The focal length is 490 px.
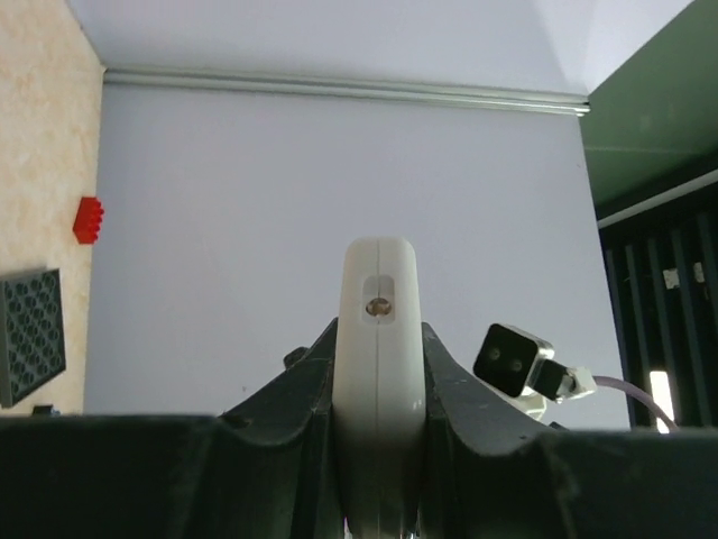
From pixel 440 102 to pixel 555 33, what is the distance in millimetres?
246

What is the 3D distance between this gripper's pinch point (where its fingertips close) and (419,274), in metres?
0.756

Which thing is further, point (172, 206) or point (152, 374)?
point (172, 206)

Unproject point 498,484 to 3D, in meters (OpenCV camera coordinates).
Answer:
(0.014, 0.022, 0.048)

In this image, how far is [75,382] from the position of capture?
2.233 feet

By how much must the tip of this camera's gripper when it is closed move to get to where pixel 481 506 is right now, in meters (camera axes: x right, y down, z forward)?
(0.008, 0.008, -0.093)

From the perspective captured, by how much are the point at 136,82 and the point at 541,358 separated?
85.4cm

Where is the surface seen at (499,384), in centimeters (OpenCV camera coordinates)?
(9.6, 7.8, 32.4)

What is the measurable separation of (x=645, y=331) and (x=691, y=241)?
19.98 inches

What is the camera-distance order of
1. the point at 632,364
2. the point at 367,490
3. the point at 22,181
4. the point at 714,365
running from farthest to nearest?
1. the point at 632,364
2. the point at 714,365
3. the point at 22,181
4. the point at 367,490

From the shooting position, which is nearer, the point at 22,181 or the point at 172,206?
the point at 22,181

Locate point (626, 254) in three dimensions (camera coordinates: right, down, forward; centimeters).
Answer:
(143.1, -8.2, 251.7)

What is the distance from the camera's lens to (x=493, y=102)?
98.7cm

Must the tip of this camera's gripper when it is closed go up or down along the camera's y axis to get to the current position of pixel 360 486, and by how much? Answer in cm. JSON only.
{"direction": "down", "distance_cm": 2.1}

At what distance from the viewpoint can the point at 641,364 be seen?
241.6 centimetres

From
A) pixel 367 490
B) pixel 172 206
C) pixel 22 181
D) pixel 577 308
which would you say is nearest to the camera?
pixel 367 490

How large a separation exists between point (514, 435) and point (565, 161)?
1.061 m

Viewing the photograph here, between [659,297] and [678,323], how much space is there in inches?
5.84

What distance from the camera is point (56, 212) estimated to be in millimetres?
630

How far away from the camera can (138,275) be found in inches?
31.93

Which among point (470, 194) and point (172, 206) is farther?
point (470, 194)

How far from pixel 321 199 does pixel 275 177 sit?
91mm

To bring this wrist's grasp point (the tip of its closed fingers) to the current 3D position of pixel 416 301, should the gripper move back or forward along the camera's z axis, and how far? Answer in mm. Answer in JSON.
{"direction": "back", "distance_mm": 47}

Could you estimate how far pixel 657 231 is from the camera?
7.566 ft

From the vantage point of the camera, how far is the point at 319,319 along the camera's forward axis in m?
0.846

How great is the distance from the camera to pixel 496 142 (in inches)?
38.98

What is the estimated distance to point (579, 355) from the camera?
3.017 feet
